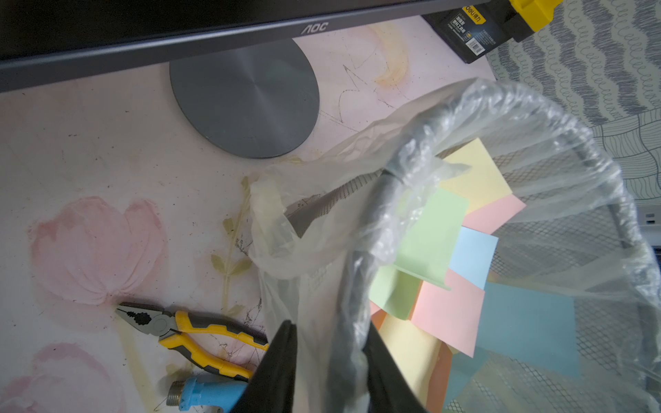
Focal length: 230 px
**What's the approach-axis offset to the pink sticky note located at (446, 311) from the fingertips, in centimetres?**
around 6.2 centimetres

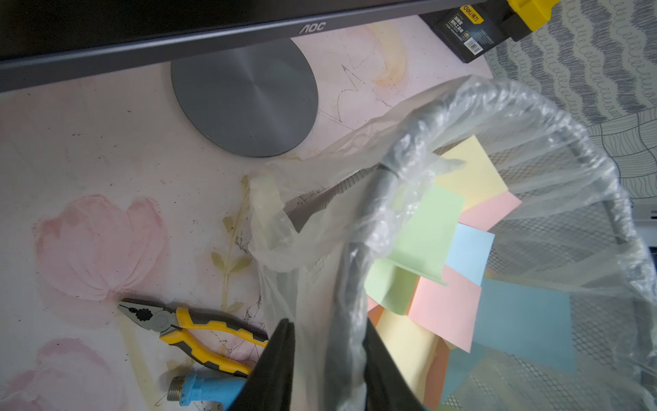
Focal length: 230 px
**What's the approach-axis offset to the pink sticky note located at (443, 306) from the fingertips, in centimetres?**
around 6.4 centimetres

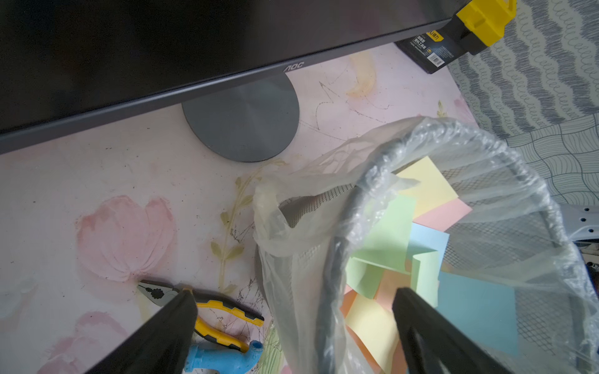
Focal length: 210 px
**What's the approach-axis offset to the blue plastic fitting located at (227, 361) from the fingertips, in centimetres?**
around 8.2 centimetres

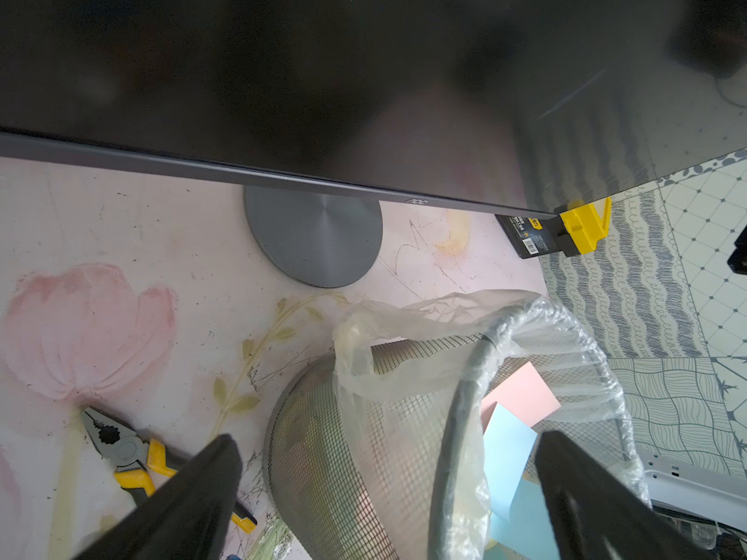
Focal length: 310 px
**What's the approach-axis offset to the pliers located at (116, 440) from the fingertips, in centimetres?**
around 10.4 centimetres

